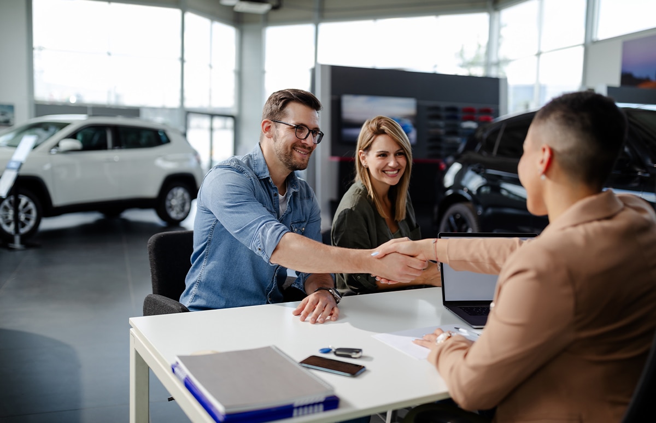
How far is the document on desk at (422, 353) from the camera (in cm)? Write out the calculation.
Edge pixels: (385, 343), (480, 330)
Physical size across the line of sight ≈ 27.5 cm
Size in the image = √((480 − 385)² + (343 − 330)²) = 96 px
Focal length ≈ 570 px
Distance = focal length × physical size ÷ size in the image = 570 × 27.5 ÷ 96 = 163.3 cm
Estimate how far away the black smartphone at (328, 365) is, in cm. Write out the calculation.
Edge pixels: (303, 359), (362, 372)
Physical size across the line of sight ≈ 14.3 cm
Size in the image = √((362 − 303)² + (372 − 359)²) = 60 px
Distance = focal length × physical size ÷ size in the image = 570 × 14.3 ÷ 60 = 135.8 cm
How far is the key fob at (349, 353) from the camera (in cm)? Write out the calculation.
Edge pixels: (333, 351), (362, 353)
Physical size across the line of sight ≈ 7.4 cm
Size in the image = √((362 − 333)² + (353 − 351)²) = 29 px
Distance = focal length × physical size ÷ size in the image = 570 × 7.4 ÷ 29 = 145.4 cm
